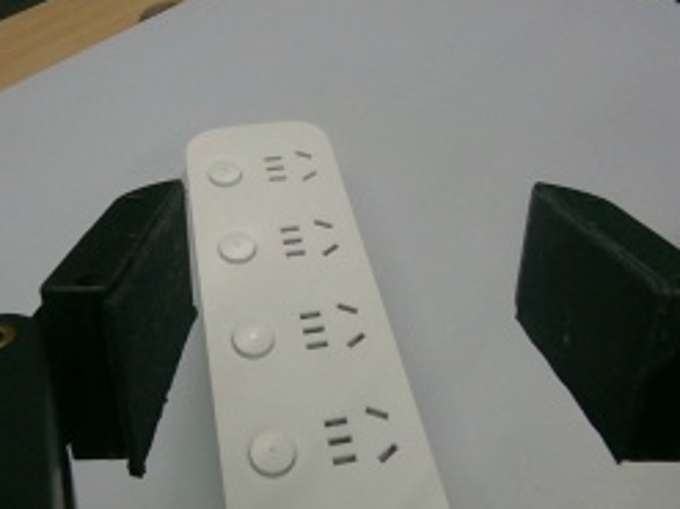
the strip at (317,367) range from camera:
209 millimeters
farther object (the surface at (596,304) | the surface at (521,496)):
The surface at (521,496)
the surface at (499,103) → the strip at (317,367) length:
220 millimeters
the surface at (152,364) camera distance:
86 millimeters
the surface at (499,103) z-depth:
356 millimeters
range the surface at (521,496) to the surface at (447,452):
30 millimeters
